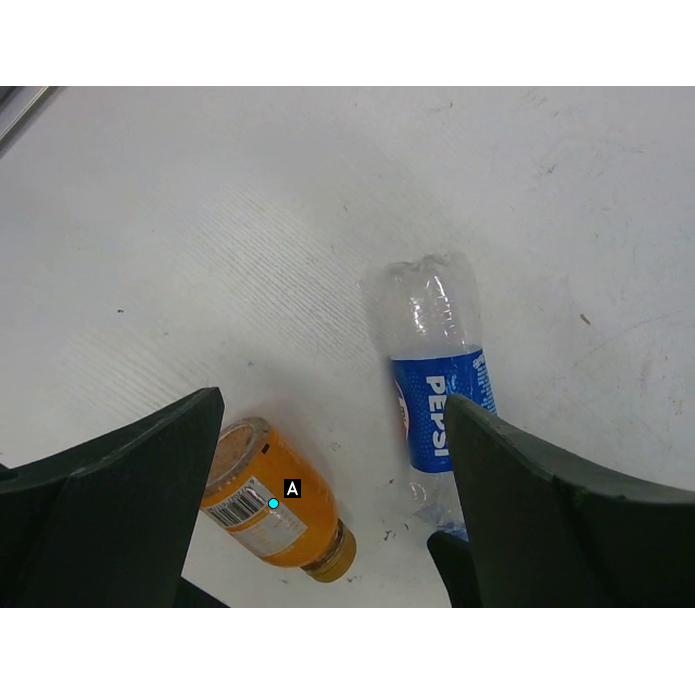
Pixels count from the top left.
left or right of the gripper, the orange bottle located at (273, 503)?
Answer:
left
